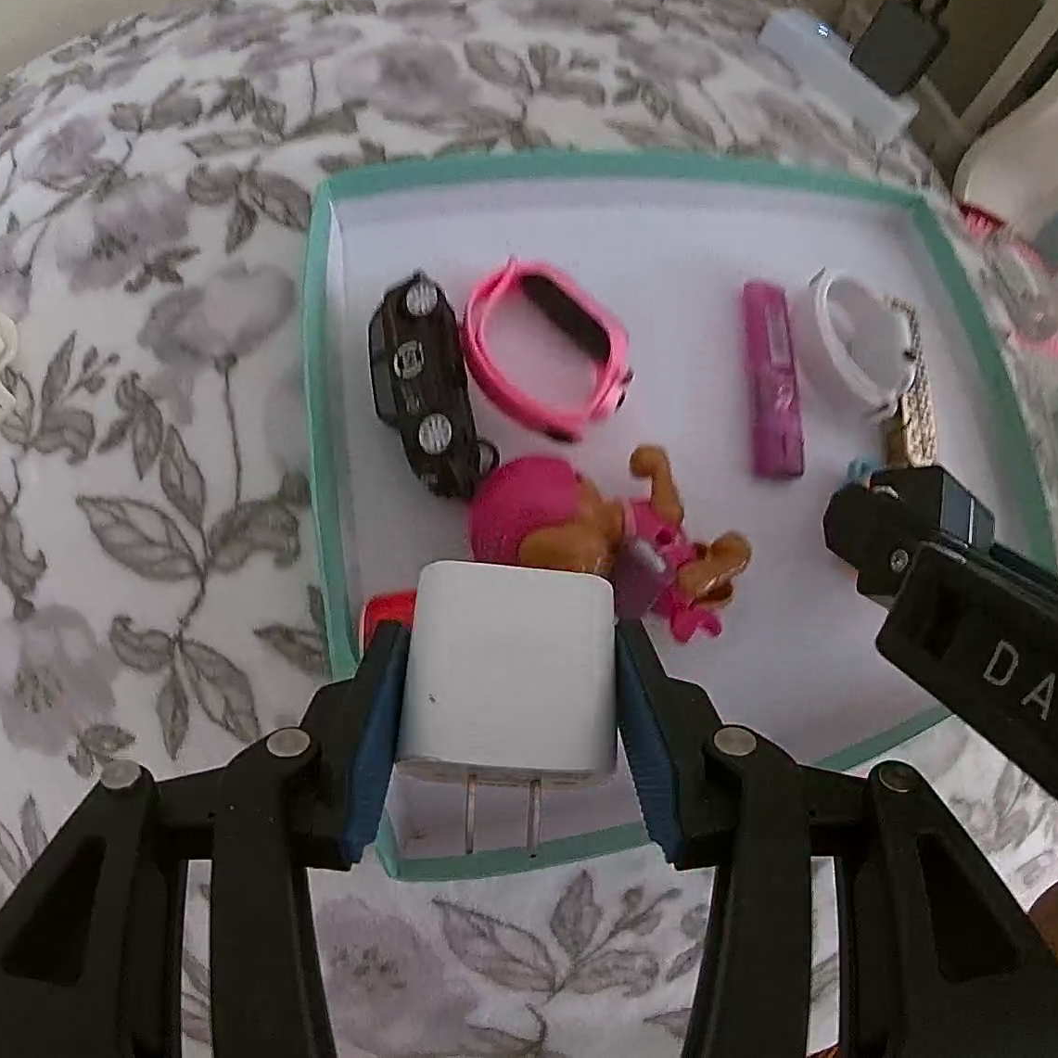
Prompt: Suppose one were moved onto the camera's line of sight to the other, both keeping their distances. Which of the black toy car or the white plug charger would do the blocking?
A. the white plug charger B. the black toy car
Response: A

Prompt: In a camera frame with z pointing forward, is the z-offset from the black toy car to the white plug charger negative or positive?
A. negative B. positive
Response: A

